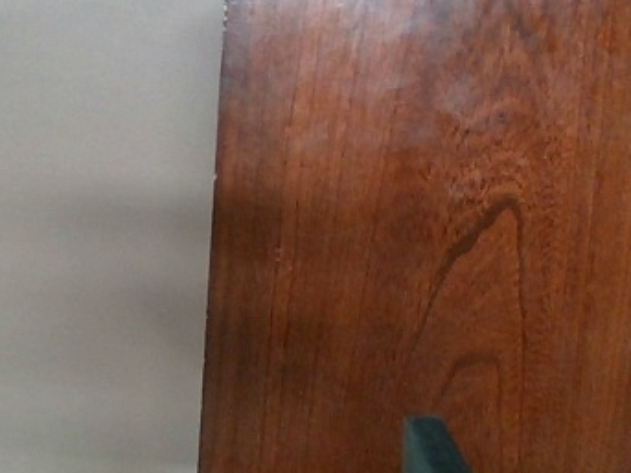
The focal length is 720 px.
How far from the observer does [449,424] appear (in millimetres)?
425

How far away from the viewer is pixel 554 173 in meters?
0.389

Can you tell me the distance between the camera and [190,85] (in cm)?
56.4

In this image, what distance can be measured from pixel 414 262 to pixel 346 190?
0.180 ft

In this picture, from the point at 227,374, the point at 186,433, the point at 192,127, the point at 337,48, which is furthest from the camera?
the point at 186,433

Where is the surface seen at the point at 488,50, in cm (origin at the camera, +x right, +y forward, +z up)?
(8.8, 36.9, 9.6)

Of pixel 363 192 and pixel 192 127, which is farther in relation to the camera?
pixel 192 127

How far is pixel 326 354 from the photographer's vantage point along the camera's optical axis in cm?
40.8

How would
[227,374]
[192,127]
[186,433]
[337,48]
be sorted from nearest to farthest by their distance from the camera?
[337,48] < [227,374] < [192,127] < [186,433]

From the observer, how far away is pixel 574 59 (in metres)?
0.374

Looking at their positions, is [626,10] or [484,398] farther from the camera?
[484,398]

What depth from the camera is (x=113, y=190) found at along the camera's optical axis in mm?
582

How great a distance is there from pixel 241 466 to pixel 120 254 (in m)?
0.243

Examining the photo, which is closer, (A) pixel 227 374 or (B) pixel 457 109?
(B) pixel 457 109

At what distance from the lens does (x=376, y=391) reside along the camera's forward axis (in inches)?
16.38

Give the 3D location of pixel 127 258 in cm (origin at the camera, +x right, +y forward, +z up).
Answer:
(-16.0, 59.9, -1.9)

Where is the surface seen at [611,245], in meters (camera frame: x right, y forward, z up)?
(0.158, 0.402, -0.004)

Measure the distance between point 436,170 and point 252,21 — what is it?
4.88 inches

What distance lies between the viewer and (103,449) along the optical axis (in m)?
0.645

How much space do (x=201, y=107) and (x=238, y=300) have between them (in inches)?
9.00

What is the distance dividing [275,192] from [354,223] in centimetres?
4.6

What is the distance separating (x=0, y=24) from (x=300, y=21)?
31.0 centimetres

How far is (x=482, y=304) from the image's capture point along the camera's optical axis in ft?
1.333
